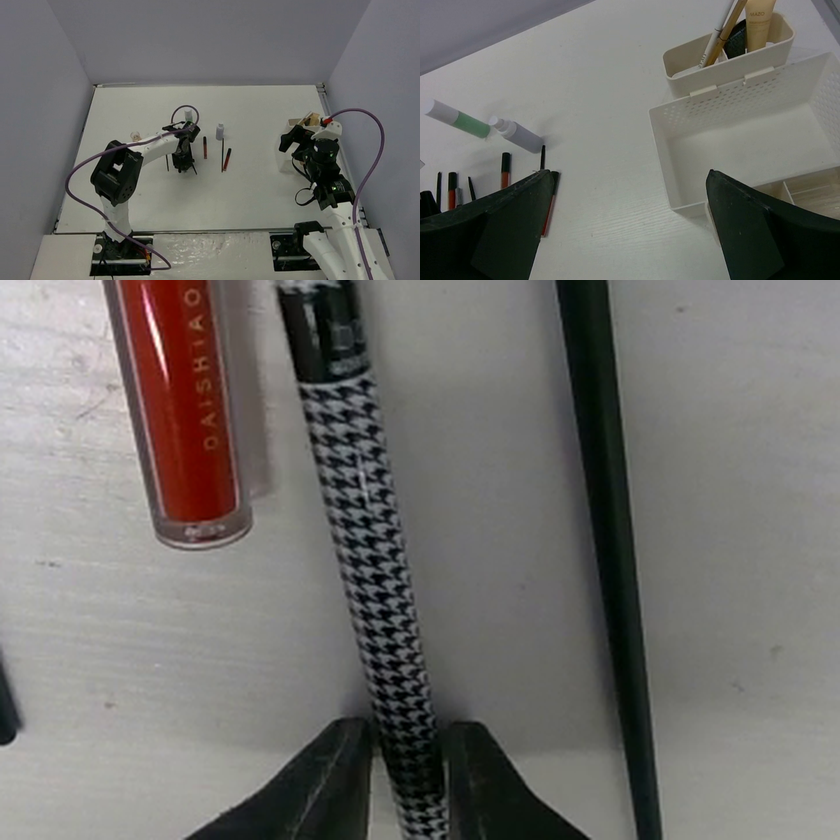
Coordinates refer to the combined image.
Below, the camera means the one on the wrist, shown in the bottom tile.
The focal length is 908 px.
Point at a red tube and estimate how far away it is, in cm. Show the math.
Location: (164, 292)
Endpoints: (110, 309), (211, 294)
Size in the image = sqrt((211 - 110)^2 + (309 - 294)^2) = 102 px
Physical size ≈ 1.2 cm
Depth = focal length * physical size / size in the image = 908 * 1.2 / 102 = 10.7 cm
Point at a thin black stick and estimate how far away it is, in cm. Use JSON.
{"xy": [591, 456], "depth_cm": 11.7}
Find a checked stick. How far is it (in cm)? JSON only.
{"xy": [336, 411], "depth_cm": 10.8}
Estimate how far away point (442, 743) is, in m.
0.143
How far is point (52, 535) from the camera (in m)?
0.126
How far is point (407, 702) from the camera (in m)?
0.136
